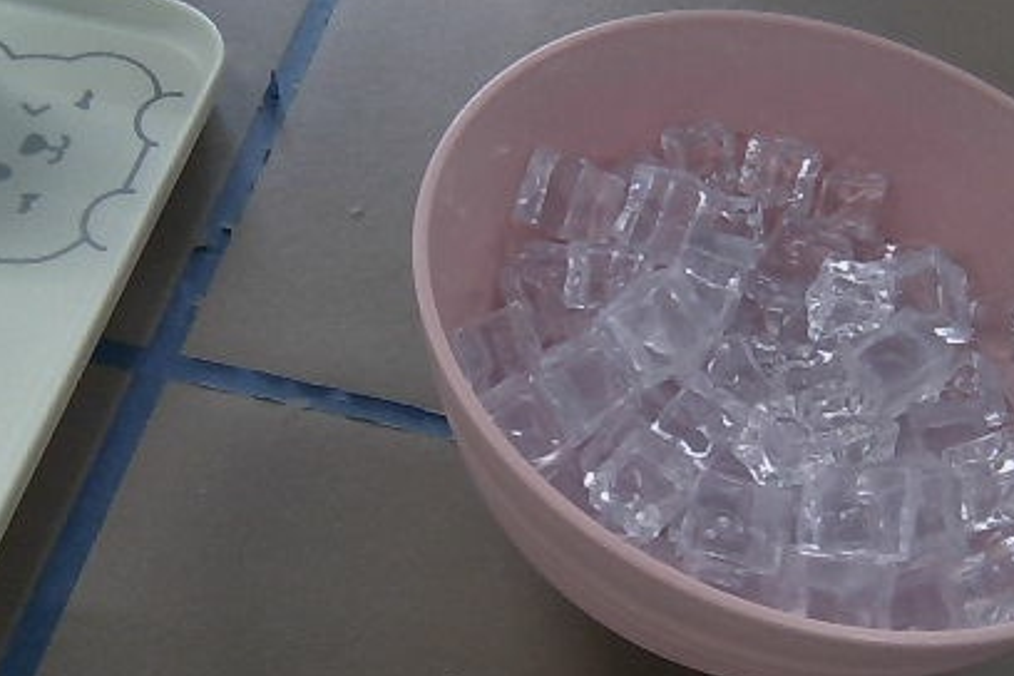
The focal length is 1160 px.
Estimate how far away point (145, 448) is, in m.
0.33
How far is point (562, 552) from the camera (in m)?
0.25
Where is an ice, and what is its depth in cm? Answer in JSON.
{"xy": [570, 200], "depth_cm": 32.6}
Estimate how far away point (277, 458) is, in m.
0.34
